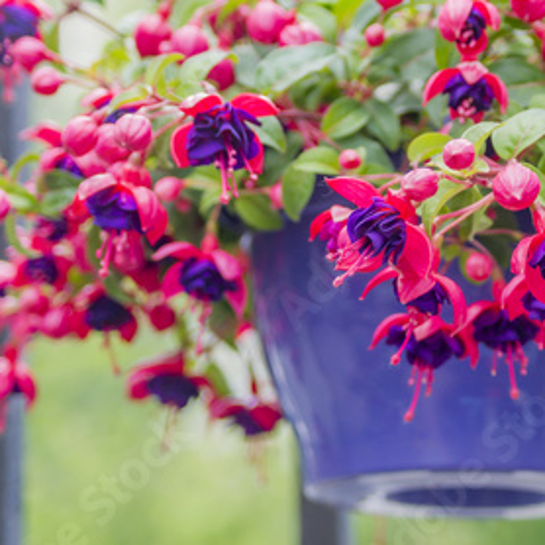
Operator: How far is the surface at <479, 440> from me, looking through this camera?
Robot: About 35.4 in.
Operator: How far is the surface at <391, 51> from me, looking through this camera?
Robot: About 36.4 in.
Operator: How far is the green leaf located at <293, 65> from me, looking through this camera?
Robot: About 35.0 in.
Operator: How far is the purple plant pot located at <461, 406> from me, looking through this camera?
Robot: About 35.6 in.
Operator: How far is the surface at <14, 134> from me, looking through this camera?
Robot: About 43.7 in.
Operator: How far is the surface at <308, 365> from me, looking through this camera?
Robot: About 37.0 in.
